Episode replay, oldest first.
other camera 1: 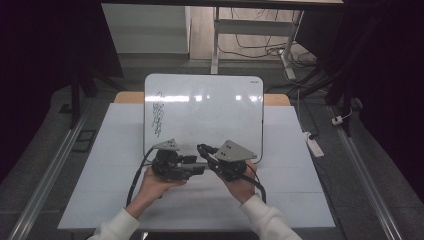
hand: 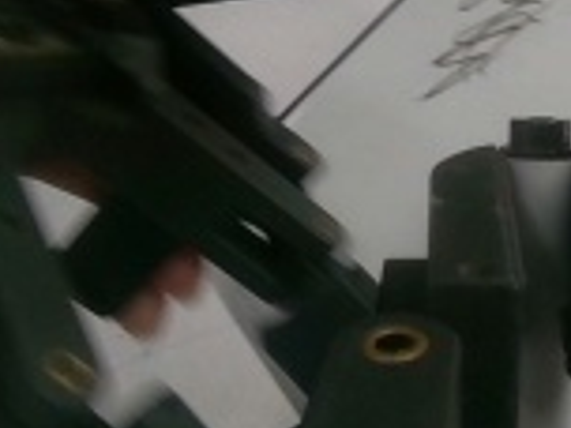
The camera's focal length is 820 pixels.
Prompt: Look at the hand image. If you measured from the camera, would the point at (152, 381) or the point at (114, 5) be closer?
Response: the point at (114, 5)

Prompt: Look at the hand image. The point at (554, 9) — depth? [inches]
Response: 10.9 inches

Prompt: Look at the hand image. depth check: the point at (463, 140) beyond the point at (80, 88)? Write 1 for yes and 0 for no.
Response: 1

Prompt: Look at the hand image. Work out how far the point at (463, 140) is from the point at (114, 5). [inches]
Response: 6.0 inches

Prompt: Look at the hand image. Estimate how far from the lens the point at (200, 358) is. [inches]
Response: 12.2 inches

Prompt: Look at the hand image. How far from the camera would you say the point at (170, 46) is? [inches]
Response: 6.7 inches

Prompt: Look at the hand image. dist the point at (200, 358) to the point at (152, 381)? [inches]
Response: 0.7 inches

